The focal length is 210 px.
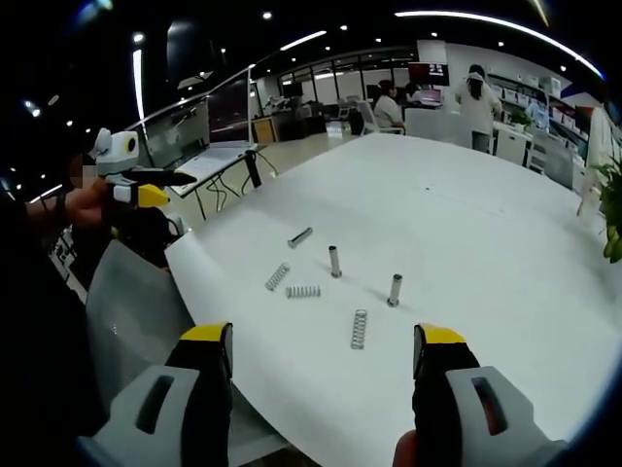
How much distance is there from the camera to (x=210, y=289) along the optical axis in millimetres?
339

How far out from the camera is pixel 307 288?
0.311 meters

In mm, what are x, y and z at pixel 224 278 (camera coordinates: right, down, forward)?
(-177, 78, 356)

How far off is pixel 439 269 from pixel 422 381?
270 millimetres

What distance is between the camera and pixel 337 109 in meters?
4.884

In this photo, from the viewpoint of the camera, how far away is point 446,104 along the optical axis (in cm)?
215.9

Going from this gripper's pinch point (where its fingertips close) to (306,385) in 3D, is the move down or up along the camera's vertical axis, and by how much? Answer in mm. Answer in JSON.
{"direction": "down", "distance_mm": 112}

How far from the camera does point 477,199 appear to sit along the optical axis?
0.420 meters

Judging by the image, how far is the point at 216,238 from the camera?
0.468 metres

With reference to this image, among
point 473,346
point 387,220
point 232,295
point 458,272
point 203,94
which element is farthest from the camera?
point 203,94

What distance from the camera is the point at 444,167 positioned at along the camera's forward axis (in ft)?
1.944

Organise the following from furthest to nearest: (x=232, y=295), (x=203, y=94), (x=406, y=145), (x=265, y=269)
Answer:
1. (x=203, y=94)
2. (x=406, y=145)
3. (x=265, y=269)
4. (x=232, y=295)

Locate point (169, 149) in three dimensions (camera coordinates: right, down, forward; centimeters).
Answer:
(-416.8, -246.6, 425.7)

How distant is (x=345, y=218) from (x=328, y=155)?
49.3cm

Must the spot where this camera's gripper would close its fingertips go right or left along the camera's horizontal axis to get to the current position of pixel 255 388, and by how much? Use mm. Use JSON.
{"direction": "left", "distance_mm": 83}

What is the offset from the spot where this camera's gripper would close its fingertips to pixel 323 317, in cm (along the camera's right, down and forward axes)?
(0.2, 4.8, 14.4)

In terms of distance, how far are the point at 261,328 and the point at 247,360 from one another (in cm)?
5.4

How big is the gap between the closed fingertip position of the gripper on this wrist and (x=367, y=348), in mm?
135

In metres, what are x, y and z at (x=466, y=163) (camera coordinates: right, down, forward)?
(0.573, -0.284, 0.608)

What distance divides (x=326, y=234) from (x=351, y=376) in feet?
0.880

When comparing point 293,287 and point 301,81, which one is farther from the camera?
point 301,81

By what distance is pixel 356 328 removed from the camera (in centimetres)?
24.7

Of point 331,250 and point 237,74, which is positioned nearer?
point 331,250

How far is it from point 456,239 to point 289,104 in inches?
218.76

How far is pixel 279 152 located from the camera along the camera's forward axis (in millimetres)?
3933

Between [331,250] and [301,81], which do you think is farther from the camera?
[301,81]

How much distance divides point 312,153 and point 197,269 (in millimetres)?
3414
